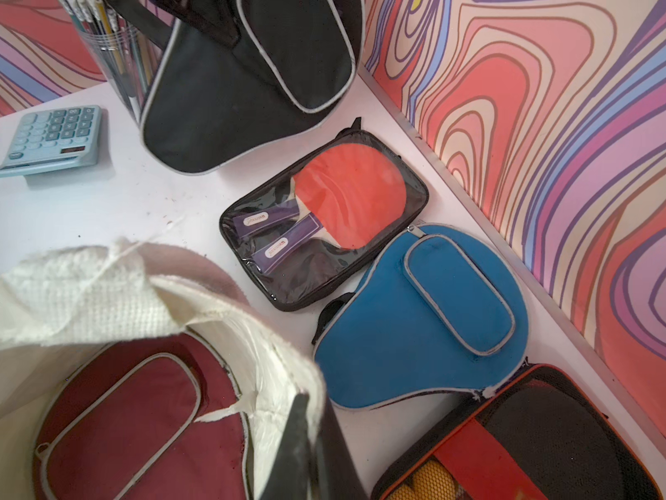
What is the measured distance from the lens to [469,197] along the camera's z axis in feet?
1.596

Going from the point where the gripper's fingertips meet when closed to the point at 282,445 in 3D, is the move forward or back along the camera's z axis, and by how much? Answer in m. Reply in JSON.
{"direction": "back", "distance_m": 0.027}

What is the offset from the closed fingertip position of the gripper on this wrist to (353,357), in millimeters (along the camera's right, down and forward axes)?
(30, 68, 241)

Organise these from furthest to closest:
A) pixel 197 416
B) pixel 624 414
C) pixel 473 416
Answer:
pixel 624 414 > pixel 473 416 > pixel 197 416

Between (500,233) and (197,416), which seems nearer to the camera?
(197,416)

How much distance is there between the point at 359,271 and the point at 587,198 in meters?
0.284

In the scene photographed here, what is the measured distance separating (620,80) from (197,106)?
43.2 centimetres

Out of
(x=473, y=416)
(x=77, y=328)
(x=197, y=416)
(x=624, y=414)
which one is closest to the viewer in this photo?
(x=77, y=328)

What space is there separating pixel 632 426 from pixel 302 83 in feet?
1.850

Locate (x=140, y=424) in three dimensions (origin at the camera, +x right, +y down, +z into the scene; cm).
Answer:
(-19.9, 16.8, 27.3)

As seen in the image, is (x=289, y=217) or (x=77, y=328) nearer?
(x=77, y=328)

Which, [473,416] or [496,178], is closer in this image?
[473,416]

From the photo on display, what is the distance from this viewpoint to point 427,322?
35.8 centimetres

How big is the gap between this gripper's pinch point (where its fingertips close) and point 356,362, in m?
0.253

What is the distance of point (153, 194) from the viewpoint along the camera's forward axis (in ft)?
1.316

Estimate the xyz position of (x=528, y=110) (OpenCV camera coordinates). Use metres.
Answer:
(0.244, -0.164, 0.375)

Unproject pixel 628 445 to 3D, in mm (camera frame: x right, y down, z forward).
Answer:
(320, 199, 336)

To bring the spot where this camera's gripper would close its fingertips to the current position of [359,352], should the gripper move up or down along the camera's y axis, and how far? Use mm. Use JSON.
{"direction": "down", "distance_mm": 64}

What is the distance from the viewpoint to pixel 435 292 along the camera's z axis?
1.209 feet

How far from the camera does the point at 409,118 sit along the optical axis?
535 millimetres

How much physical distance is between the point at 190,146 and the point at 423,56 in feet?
1.264

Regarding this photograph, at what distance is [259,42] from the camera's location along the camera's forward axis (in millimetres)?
284

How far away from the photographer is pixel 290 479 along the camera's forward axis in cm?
6.0

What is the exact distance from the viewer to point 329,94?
354 millimetres

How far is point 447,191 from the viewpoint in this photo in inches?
18.63

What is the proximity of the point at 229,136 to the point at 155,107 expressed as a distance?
0.080m

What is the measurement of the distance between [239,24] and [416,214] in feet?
0.997
